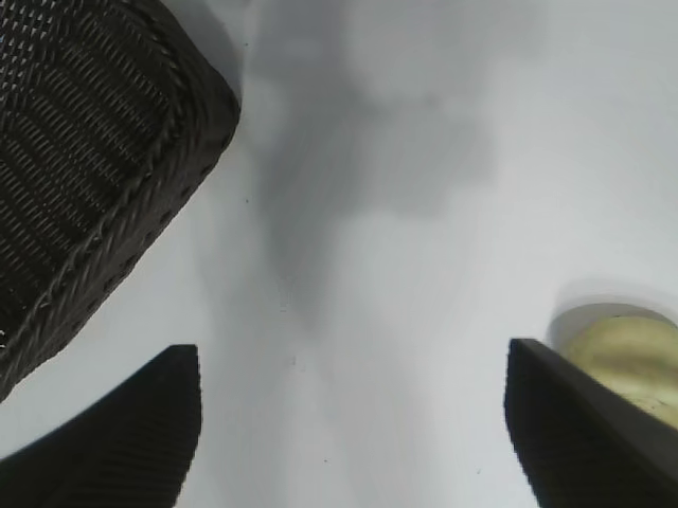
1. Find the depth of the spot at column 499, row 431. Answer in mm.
271 millimeters
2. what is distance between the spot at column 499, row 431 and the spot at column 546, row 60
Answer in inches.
7.1 inches
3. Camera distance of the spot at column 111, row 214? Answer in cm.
22.4 centimeters
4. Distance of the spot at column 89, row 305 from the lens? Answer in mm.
322 millimeters
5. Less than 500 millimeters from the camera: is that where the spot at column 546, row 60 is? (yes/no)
yes
